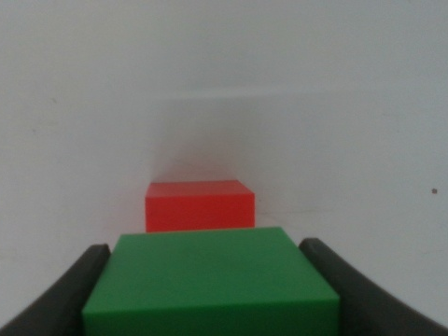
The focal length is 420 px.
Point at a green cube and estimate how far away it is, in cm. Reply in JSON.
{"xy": [212, 283], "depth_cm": 9.7}
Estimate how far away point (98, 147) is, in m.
0.230
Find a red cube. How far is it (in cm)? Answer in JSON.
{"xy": [210, 204], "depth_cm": 18.3}
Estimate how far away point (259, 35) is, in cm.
23.5
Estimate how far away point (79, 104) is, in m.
0.227
